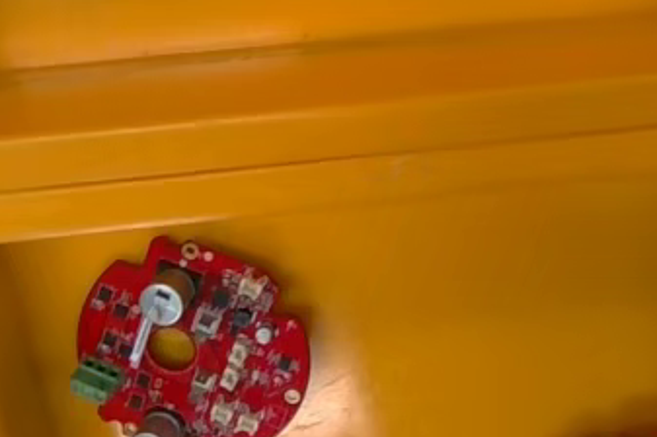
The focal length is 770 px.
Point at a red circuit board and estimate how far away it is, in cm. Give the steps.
Position in the image: (229, 383)
Opposite edges: (89, 298), (298, 403)
Size in the image = √((298 − 89)² + (403 − 298)²) = 234 px
True size ≈ 8.9 cm
Distance from the camera = focal length × true size / size in the image = 770 × 8.9 / 234 = 29.3 cm
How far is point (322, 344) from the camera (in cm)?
30.7
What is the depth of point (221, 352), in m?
0.292
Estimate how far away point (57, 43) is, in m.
0.260
